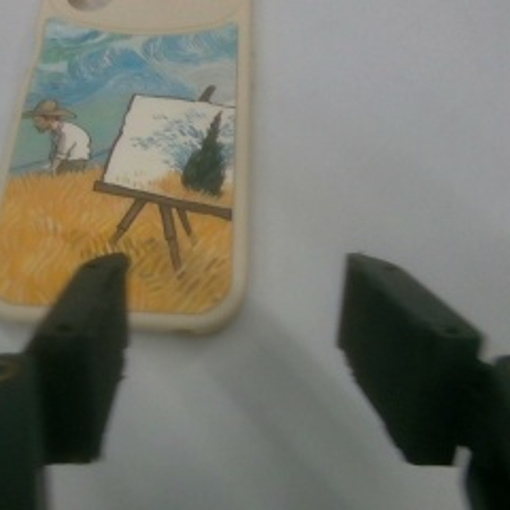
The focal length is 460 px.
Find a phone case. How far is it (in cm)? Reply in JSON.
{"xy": [126, 171], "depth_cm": 14.8}
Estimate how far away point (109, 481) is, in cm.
12.7
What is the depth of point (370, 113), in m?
0.172
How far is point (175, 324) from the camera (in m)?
0.132
